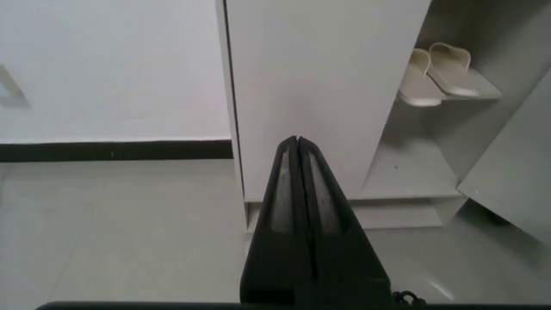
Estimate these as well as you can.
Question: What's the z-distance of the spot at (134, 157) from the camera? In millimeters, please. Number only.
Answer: 846

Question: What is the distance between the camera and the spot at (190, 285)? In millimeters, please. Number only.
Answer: 620

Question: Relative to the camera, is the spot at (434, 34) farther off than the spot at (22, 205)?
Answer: No

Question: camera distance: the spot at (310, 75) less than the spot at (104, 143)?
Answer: Yes

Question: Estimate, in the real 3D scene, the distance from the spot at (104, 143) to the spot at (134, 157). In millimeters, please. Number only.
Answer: 88

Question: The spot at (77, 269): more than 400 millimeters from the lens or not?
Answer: Yes

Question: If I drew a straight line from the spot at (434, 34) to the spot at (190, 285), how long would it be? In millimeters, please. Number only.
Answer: 779

